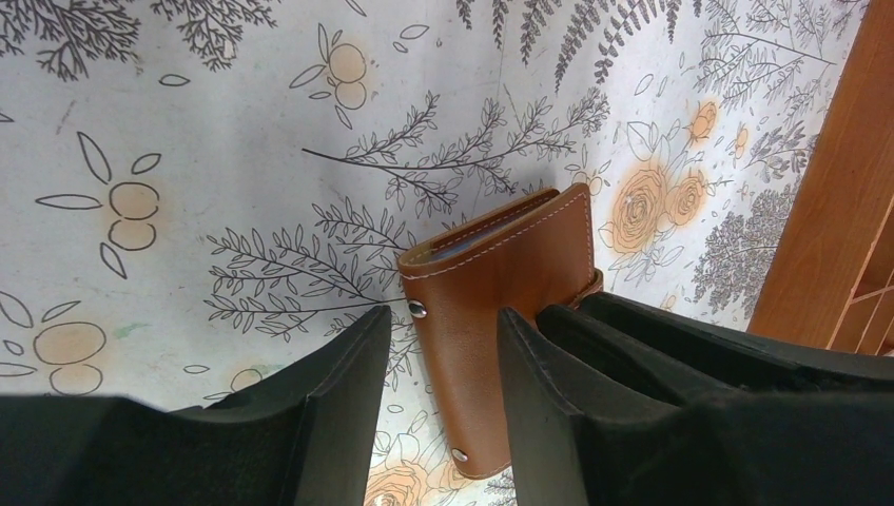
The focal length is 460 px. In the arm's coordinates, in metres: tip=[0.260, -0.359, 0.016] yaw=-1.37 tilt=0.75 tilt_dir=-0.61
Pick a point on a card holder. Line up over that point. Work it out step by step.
Card holder: at (510, 260)
Going straight down, the gripper lands at: (442, 314)
Gap right in the image ≈ 0.023 m
Gap up in the image ≈ 0.017 m
Image right, in the arm's axes = (cos(yaw), sin(yaw)) = (cos(-1.37), sin(-1.37)) = (0.199, -0.980)
Image up, in the arm's axes = (-sin(yaw), cos(yaw)) = (0.980, 0.199)
Move = gap right * image right + gap up * image up = 0.023 * (0.199, -0.980) + 0.017 * (0.980, 0.199) = (0.021, -0.019) m
Target = tip + move = (0.260, -0.359) + (0.021, -0.019) = (0.281, -0.378) m
Distance to move = sqrt(0.021^2 + (-0.019)^2) = 0.028 m
Lined up before moving (within 0.02 m)? 0.028 >= 0.02, so no
